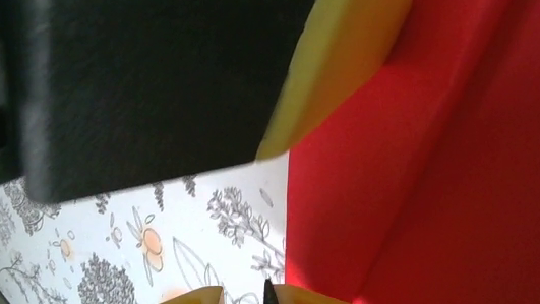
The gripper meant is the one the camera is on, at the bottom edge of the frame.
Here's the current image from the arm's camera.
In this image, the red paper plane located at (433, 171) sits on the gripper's right.
